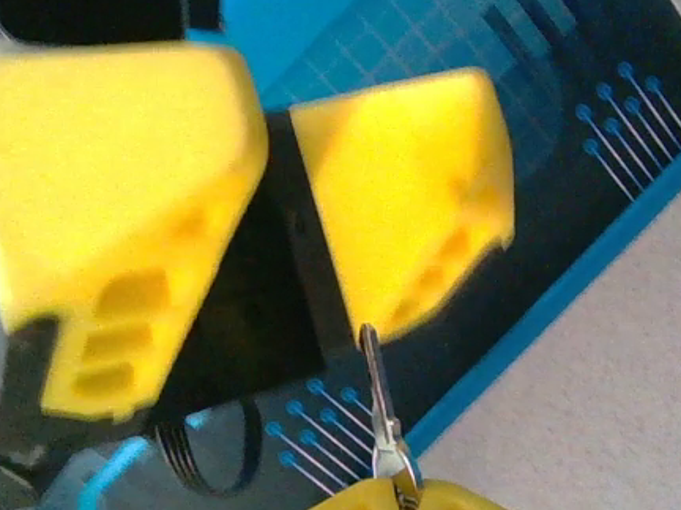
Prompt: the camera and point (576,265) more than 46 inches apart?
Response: No

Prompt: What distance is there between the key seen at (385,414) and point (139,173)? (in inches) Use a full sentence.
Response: The key seen at (385,414) and point (139,173) sit about 2.2 inches from each other.

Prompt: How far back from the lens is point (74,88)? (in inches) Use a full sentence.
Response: The depth of point (74,88) is 2.9 inches.

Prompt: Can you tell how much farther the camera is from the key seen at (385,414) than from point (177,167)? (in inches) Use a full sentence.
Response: Depth-wise, the key seen at (385,414) exceeds point (177,167) by 1.2 inches.

